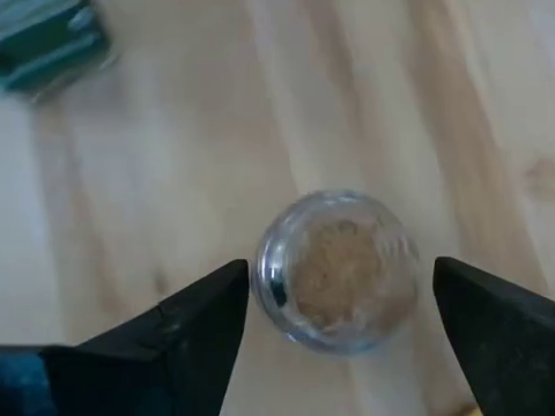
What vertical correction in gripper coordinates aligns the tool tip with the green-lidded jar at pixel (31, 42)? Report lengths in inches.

up by 2.6 inches

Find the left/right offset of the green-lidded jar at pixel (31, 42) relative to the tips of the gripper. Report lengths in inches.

left by 3.6 inches

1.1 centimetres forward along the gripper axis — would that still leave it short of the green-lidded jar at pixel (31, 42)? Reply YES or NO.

YES

